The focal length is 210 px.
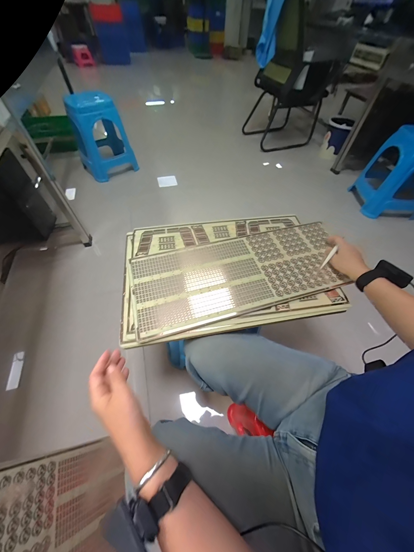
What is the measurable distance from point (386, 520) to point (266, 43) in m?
2.09

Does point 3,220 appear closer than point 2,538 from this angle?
No

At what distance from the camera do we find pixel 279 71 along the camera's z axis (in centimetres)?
141.2

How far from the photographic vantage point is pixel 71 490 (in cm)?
43.3

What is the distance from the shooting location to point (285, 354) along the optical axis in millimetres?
463

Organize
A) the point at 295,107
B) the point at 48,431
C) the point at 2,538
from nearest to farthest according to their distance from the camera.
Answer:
the point at 2,538 → the point at 48,431 → the point at 295,107

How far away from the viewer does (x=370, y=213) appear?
1.30m

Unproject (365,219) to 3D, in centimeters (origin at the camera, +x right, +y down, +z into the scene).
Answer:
(103.6, -37.3, 134.9)

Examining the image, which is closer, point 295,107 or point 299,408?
point 299,408

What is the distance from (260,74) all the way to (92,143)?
1326mm

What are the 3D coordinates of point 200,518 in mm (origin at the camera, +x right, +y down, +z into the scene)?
(-8, 291, 247)

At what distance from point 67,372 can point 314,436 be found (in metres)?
0.93

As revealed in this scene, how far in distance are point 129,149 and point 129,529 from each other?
180.7 centimetres

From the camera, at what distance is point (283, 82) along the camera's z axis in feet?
4.87

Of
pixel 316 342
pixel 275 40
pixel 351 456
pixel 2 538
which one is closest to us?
pixel 351 456

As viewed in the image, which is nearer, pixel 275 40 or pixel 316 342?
pixel 316 342

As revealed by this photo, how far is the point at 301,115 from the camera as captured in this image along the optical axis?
197.2cm

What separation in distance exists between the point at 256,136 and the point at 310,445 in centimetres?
252.2

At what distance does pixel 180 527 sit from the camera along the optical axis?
232 millimetres

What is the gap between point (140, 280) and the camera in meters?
0.50

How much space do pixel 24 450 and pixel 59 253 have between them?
88.0 cm

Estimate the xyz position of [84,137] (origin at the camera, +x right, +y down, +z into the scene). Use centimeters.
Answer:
(-79.8, -90.1, 134.3)

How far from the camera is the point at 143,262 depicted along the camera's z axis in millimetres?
537
